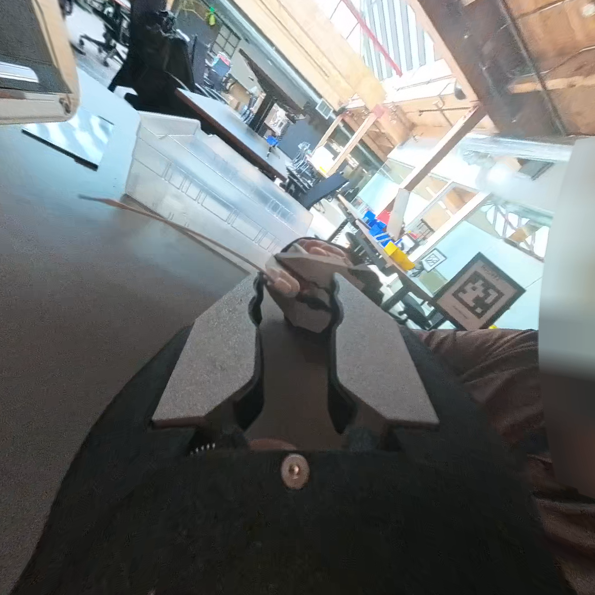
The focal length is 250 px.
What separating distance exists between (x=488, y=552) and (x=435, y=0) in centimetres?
480.5

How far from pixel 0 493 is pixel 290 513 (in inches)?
6.45

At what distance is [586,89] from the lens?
2.845 metres

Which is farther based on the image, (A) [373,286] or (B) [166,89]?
(B) [166,89]

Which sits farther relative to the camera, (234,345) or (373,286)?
(373,286)

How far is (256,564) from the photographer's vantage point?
0.129ft

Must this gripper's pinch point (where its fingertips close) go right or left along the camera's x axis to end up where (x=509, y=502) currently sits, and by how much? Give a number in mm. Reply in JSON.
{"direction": "right", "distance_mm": 42}

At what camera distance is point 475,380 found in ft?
1.275

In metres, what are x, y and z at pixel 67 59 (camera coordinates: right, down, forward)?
(-0.214, -0.221, 0.232)

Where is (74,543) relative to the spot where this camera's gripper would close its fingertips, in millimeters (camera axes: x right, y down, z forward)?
(-39, 58, -109)

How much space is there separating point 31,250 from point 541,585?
1.040 feet

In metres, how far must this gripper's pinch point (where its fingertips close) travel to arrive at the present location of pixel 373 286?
0.107

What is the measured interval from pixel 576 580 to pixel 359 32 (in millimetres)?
7239

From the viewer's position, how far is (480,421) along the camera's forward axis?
6.3 cm

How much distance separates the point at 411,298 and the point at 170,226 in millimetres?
3129

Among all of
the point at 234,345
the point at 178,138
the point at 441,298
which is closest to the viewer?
the point at 234,345

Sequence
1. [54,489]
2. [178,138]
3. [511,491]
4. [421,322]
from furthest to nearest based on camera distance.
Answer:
[421,322] > [178,138] > [54,489] > [511,491]

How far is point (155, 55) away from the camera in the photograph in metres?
1.487

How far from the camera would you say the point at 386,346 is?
3.33 inches

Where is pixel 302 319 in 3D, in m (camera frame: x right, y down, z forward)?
(0.004, 0.018, 0.204)

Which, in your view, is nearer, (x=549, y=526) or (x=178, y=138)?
(x=549, y=526)

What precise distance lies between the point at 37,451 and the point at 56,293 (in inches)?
4.57

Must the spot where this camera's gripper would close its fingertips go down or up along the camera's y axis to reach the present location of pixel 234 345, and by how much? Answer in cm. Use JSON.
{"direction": "down", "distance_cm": 3.1}

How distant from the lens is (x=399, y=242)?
149.39 inches

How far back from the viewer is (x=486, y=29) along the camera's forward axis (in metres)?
3.055

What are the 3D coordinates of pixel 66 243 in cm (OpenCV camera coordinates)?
(-21.4, -5.0, 23.1)

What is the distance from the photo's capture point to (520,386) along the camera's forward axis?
34.5 centimetres
